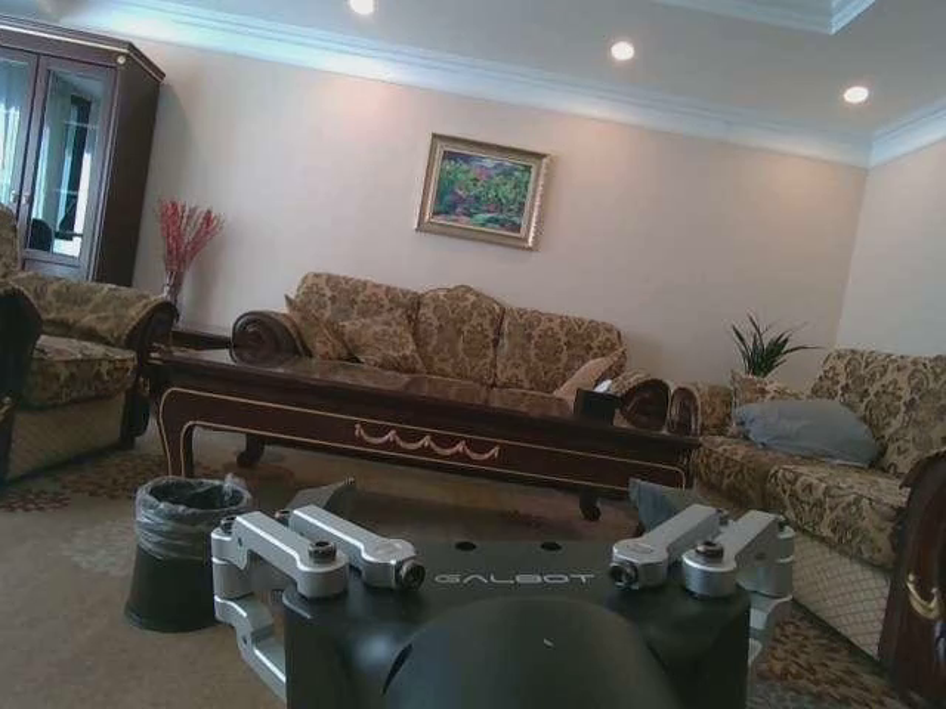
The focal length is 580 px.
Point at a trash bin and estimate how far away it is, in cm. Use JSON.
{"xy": [178, 551], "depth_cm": 118.9}
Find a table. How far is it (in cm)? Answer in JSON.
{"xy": [416, 412], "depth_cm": 180.2}
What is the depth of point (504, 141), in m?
3.841
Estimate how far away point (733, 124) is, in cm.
388.9
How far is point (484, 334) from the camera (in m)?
3.595
